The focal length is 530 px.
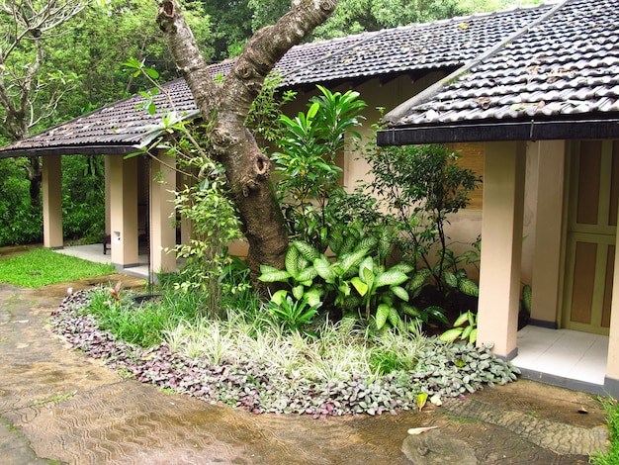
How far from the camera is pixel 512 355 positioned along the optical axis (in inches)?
210

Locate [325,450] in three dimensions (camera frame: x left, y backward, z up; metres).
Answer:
(-0.12, -3.84, -1.59)

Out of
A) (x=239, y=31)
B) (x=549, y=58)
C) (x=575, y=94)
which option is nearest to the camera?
(x=575, y=94)

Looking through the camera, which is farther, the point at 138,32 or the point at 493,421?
the point at 138,32

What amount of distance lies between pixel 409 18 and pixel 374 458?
1804 cm

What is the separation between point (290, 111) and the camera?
9.95 metres

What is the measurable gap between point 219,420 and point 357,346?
1.69 meters

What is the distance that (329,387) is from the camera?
4695 millimetres

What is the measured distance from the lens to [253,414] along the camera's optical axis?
4414 mm

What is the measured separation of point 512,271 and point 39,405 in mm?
4465

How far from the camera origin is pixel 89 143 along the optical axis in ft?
32.3

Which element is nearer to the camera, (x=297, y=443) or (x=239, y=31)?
(x=297, y=443)

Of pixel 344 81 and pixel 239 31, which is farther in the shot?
pixel 239 31

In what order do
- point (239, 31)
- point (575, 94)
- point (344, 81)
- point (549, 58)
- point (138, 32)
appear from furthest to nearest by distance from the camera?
point (239, 31)
point (138, 32)
point (344, 81)
point (549, 58)
point (575, 94)

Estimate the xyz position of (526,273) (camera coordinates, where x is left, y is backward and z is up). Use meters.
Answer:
(-2.90, -7.05, -0.55)

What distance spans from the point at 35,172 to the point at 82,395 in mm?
12050

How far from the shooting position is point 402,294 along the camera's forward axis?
18.9ft

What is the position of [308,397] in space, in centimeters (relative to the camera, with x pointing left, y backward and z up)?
(1, -461, -144)

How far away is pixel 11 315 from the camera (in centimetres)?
756

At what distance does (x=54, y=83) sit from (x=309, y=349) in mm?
13545

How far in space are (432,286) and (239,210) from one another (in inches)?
125

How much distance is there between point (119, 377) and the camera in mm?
5184

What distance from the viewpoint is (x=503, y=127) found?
175 inches
